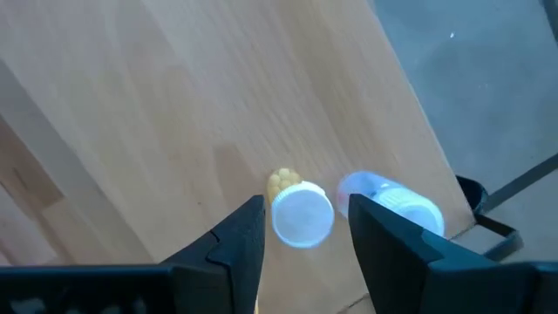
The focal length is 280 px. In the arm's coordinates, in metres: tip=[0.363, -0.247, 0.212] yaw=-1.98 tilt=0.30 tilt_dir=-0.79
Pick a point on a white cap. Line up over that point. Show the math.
White cap: pixel (302, 215)
Spot straight below the gripper: (308, 201)
Offset right in the image ≈ -0.002 m
Offset up in the image ≈ -0.005 m
Image right, in the arm's axes = (cos(yaw), sin(yaw)) = (cos(-1.98), sin(-1.98)) = (-0.398, -0.917)
Image up, in the arm's axes = (-sin(yaw), cos(yaw)) = (0.917, -0.398)
Move = offset right × image right + offset up × image up = -0.002 × (-0.398, -0.917) + (-0.005) × (0.917, -0.398) = (-0.004, 0.004) m
New position = tip + move = (0.363, -0.247) + (-0.004, 0.004) = (0.359, -0.243) m
Length of the move = √((-0.004)² + 0.004²) = 0.006 m
Lined up before the move (within 0.02 m)? 0.006 < 0.02, so yes
